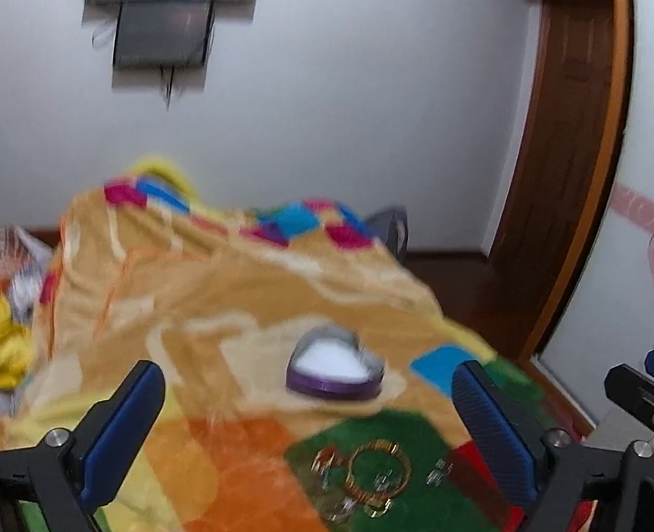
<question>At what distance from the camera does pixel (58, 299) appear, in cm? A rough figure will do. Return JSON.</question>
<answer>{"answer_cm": 48}</answer>
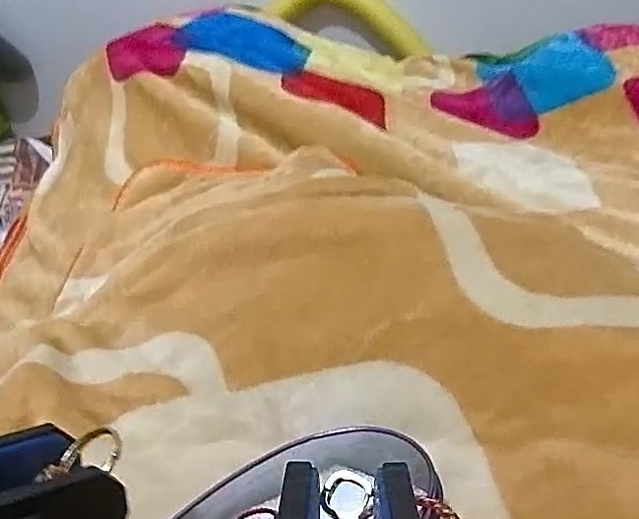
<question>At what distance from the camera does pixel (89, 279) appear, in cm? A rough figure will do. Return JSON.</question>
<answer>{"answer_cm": 45}</answer>
